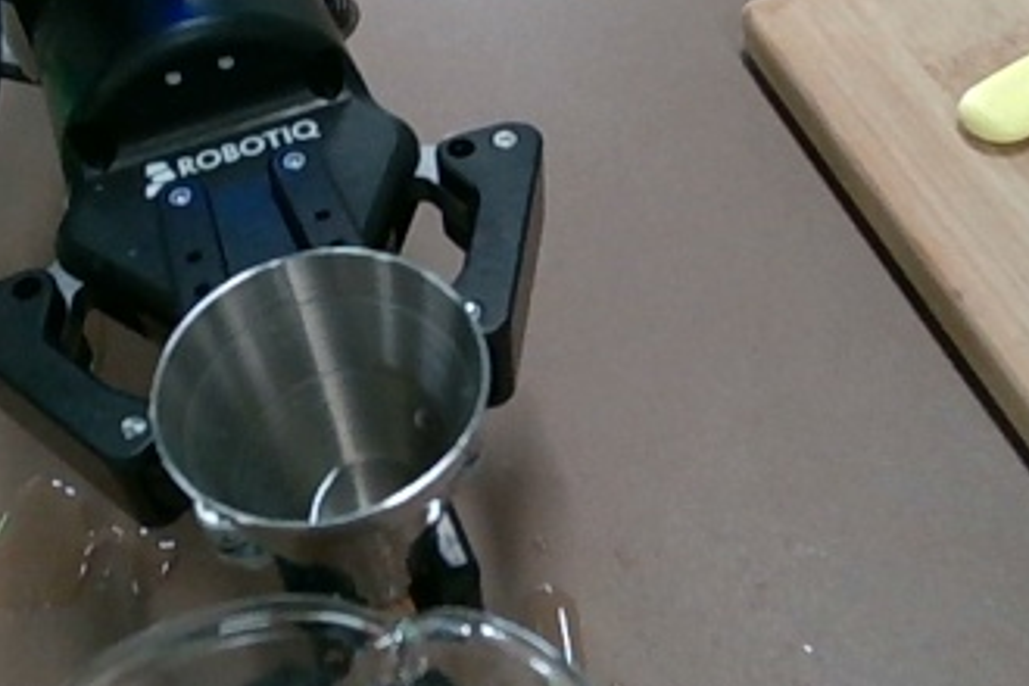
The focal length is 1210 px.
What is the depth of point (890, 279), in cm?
33.4
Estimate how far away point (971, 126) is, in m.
0.333
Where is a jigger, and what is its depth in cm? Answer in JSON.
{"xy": [322, 391], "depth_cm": 20.3}
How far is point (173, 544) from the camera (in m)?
0.329
